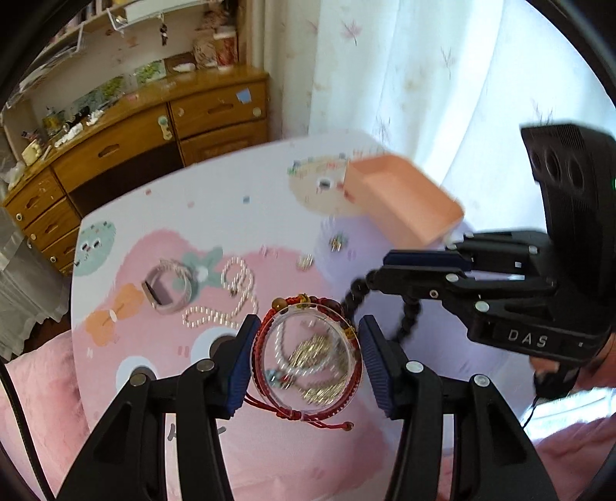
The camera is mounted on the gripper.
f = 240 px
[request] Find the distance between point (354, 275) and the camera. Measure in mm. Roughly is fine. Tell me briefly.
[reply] In camera coordinates, point (354, 275) has a depth of 285 mm.
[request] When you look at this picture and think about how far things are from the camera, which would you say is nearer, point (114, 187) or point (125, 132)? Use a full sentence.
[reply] Of the two, point (114, 187) and point (125, 132), the one nearest the camera is point (125, 132).
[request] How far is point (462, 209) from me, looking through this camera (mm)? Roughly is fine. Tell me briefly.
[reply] The camera's distance to point (462, 209) comes out to 302 mm.
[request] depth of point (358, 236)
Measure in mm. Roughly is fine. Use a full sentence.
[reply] From where the picture was taken, point (358, 236) is about 320 mm away.
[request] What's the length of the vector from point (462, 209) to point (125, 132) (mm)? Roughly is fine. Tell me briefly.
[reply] Going straight from point (462, 209) to point (125, 132) covers 909 mm.
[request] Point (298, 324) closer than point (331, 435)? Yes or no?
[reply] No.
